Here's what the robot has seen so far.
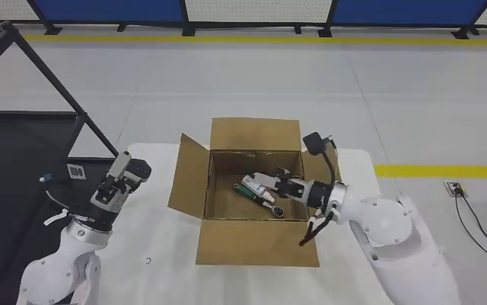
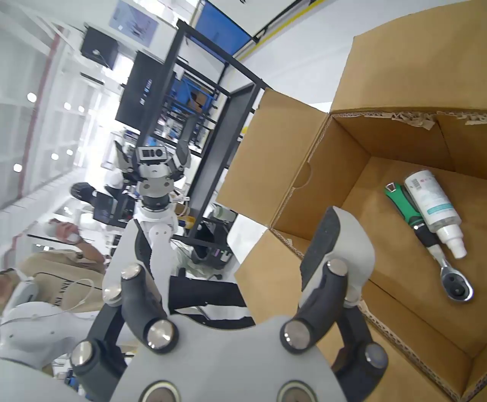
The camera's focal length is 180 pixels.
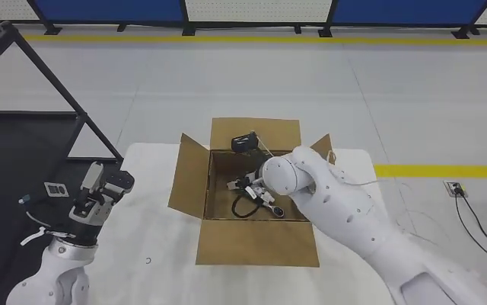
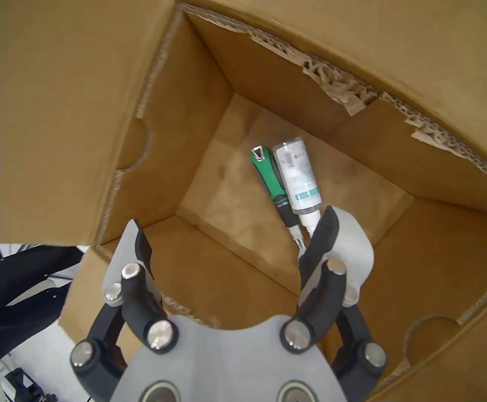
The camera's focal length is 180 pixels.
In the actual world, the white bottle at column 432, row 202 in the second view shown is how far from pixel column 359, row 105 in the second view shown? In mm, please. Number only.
174

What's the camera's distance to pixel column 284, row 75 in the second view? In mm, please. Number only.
2039

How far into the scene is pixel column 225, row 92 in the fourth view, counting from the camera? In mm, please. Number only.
250

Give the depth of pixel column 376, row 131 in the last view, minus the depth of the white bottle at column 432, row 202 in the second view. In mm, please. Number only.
-100

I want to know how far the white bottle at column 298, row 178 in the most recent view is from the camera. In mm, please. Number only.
232

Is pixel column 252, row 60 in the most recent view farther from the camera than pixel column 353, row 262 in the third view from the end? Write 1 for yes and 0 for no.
1

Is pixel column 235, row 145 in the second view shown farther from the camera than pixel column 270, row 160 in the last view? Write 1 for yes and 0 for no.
1

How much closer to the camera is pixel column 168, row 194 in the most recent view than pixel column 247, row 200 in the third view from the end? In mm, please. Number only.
99

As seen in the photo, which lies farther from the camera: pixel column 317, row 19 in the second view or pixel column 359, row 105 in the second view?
pixel column 317, row 19 in the second view

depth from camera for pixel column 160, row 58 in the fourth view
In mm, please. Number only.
146

